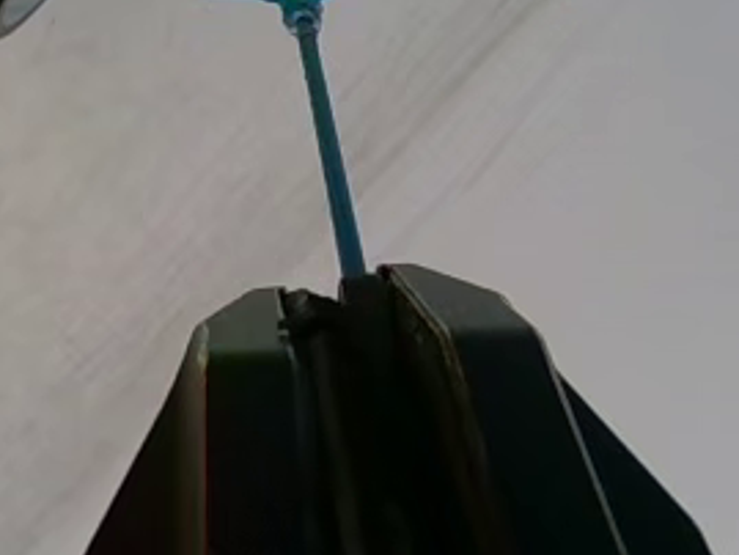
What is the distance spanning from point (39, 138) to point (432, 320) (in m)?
0.654

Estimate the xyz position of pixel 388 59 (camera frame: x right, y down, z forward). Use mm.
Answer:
(10, -134, 678)

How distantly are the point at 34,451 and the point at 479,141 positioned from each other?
371mm

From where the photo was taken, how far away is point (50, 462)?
738mm

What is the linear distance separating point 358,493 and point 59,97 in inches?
25.81

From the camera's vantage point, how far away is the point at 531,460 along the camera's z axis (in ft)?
0.216

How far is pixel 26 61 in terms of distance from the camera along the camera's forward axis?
2.207 feet

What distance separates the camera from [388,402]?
0.077 metres

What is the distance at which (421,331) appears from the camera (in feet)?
0.249

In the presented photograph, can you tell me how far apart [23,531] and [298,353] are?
73.7 centimetres

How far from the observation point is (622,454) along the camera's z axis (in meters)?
0.071

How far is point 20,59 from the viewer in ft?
2.189

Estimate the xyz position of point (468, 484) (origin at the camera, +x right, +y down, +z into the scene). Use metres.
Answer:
(0.006, 0.012, 0.065)

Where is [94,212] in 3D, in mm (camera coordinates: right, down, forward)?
(-181, -43, 696)

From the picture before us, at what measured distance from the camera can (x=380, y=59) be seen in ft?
2.226

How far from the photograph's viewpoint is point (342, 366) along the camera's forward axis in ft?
0.258

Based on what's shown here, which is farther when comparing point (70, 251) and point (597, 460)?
point (70, 251)
